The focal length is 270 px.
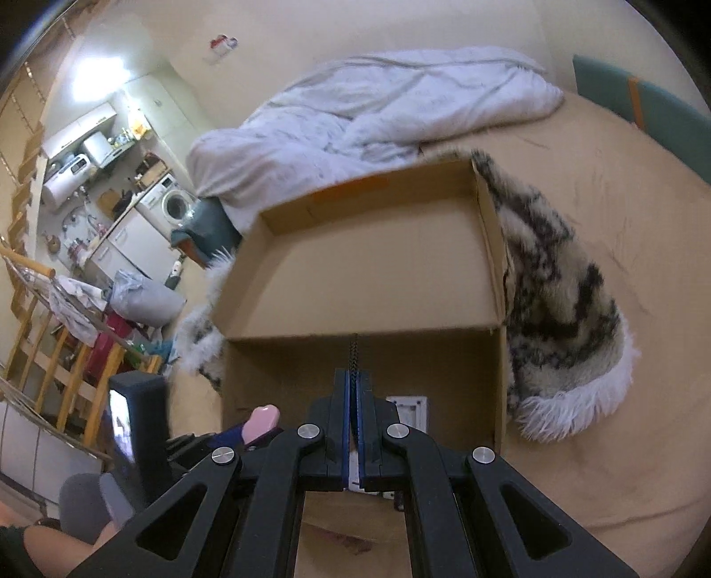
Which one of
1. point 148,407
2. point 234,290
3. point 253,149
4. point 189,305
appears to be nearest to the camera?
point 148,407

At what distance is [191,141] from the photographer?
236.5cm

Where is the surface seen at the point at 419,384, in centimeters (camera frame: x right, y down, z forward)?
(7.0, 8.2, 28.1)

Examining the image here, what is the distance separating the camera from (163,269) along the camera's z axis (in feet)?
7.17

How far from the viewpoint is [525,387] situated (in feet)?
0.74

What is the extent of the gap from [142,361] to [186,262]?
1400 mm

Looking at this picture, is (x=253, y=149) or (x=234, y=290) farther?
(x=253, y=149)

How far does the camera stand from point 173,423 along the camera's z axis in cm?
110.9

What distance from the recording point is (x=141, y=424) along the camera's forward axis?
0.11 m

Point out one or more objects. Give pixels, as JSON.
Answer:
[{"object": "thin black strap", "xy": [354, 356]}]

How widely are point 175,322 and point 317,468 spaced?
2078 mm

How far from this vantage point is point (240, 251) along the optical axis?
12.48 inches

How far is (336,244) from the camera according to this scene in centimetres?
29.9

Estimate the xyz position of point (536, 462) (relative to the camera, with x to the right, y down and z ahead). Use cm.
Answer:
(19.1, 16.1, 20.5)

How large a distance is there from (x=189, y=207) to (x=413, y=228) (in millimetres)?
3022

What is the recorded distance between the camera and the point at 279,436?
0.07 m

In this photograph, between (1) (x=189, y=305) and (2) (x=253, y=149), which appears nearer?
(2) (x=253, y=149)

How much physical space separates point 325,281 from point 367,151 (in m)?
0.60
